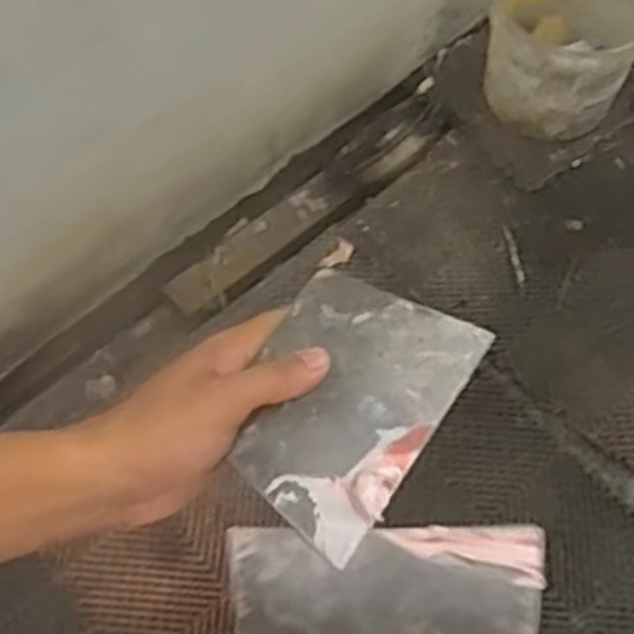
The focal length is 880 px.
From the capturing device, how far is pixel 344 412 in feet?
1.523

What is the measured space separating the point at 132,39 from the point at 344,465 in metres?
0.963

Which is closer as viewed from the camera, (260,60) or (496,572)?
(496,572)

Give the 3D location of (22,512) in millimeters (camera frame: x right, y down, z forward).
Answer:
(-143, 93, 430)

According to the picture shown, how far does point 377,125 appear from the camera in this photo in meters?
1.944

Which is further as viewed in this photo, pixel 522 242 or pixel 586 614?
pixel 522 242

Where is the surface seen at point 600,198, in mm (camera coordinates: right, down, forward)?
(576, -244, 1795)

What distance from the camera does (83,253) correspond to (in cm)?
155.6

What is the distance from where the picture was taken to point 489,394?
64.91 inches

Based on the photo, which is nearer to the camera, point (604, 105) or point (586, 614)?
point (586, 614)

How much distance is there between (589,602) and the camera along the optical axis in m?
1.499

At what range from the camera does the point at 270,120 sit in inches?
63.00

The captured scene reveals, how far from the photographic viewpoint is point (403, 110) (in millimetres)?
1920

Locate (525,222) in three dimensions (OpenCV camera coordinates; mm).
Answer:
(417, -192, 1770)

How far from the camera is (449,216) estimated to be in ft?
5.988

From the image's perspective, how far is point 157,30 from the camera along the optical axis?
1254mm

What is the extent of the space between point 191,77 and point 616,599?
1.090 metres

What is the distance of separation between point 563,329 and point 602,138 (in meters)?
0.453

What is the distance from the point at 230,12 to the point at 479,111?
2.376 ft

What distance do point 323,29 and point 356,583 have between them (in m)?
1.236

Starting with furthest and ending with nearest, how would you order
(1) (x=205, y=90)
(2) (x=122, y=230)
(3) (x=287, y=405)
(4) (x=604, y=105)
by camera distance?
1. (4) (x=604, y=105)
2. (2) (x=122, y=230)
3. (1) (x=205, y=90)
4. (3) (x=287, y=405)

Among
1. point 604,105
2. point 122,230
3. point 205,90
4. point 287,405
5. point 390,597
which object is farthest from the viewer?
point 604,105

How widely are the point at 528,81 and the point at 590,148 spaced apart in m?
0.238
